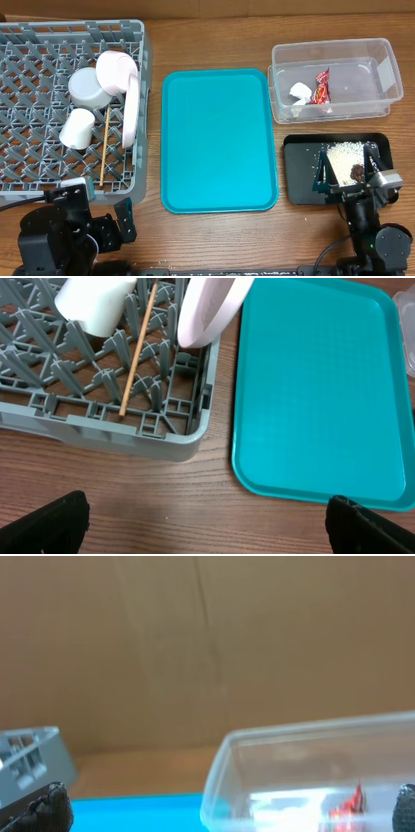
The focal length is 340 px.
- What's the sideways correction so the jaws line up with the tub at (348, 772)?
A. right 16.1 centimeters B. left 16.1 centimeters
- A
